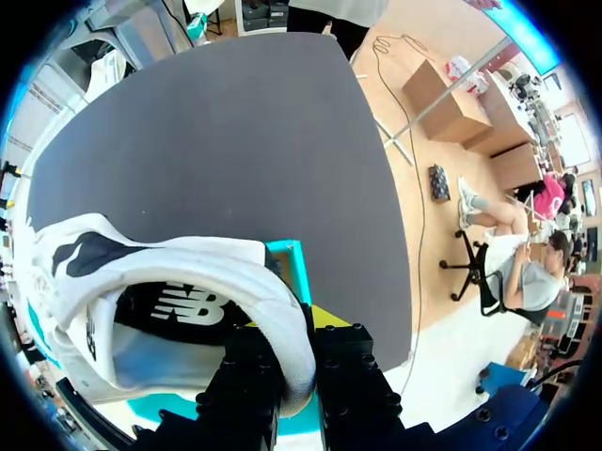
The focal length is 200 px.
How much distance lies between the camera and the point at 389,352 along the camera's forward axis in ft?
1.14

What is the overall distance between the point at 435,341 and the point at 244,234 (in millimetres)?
1681

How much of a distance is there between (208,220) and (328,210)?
0.22m

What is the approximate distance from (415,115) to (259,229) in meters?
1.73

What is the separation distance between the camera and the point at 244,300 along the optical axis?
0.07 m

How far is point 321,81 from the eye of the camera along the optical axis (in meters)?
0.38

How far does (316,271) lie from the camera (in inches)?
13.55

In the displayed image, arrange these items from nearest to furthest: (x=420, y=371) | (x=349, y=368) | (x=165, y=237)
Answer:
(x=349, y=368) < (x=165, y=237) < (x=420, y=371)

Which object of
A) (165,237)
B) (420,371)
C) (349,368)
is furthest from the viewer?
(420,371)

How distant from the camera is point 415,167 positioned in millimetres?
1237

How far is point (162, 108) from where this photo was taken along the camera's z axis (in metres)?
0.33

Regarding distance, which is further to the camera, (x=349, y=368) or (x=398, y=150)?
(x=398, y=150)

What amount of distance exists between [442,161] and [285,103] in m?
1.57

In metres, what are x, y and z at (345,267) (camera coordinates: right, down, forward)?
(0.084, 0.067, 0.351)

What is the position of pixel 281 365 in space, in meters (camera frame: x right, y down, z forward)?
(-0.007, 0.053, 0.065)

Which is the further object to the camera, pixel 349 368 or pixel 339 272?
pixel 339 272

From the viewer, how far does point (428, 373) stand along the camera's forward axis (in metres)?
1.10

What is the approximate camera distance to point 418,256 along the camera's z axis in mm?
1171

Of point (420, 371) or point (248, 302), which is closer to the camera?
point (248, 302)

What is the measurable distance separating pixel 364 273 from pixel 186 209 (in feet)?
1.16

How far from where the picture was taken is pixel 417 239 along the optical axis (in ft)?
3.88

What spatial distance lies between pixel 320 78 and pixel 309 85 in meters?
0.04

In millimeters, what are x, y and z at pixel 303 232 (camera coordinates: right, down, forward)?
(7, 4, 347)
